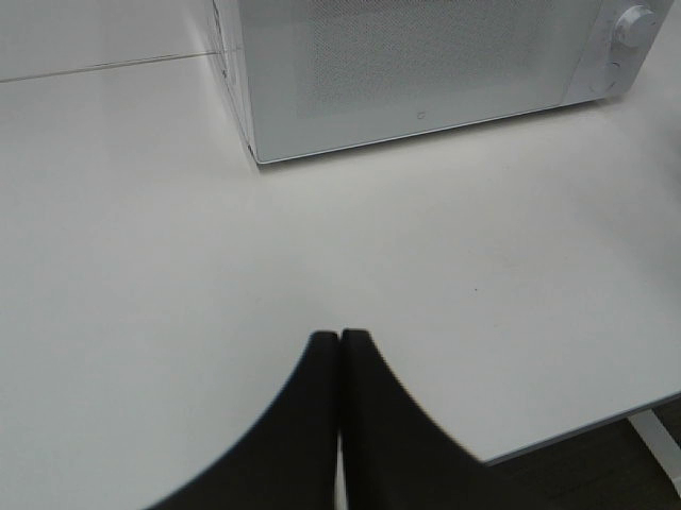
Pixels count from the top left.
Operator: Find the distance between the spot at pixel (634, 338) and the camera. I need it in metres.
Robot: Looks like 0.412 metres.
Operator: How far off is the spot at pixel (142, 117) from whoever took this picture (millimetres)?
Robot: I'd estimate 576 millimetres.
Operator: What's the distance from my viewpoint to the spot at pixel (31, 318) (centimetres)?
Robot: The camera is 40.8 centimetres from the spot at pixel (31, 318).
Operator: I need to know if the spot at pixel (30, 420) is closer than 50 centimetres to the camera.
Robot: Yes.
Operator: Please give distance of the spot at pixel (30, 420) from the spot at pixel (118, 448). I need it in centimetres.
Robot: About 6.6 centimetres, straight-line.
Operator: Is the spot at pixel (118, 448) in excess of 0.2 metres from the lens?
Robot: Yes.
